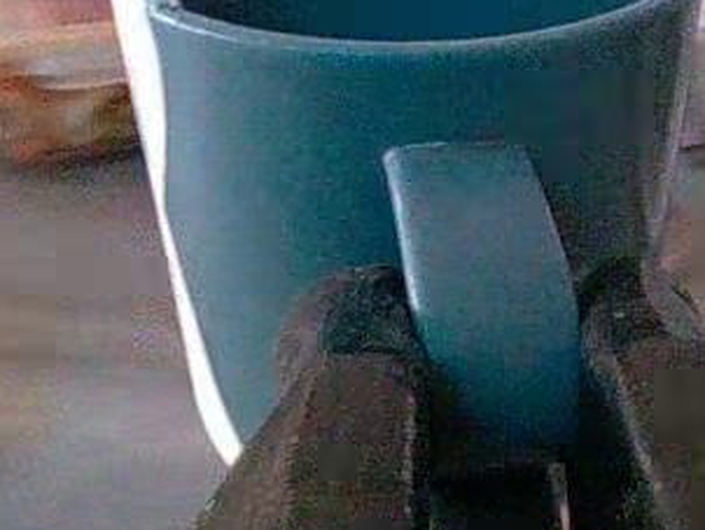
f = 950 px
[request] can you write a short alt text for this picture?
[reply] a close-up of a blue-green mug with dark gripper fingers on either side of its handle.
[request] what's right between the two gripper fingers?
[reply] the mug's handle
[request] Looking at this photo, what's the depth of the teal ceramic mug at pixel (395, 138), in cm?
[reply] 9.8
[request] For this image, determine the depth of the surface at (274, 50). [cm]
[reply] 9.8
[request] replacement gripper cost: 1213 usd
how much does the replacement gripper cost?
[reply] 1213 usd
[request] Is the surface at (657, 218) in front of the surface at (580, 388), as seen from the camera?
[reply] No.
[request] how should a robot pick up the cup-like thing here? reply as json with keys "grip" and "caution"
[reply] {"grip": "close the fingers gently on both sides of the handle", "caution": "keep it upright and don't squeeze too hard"}
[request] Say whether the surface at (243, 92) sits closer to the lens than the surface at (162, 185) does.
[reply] Yes.
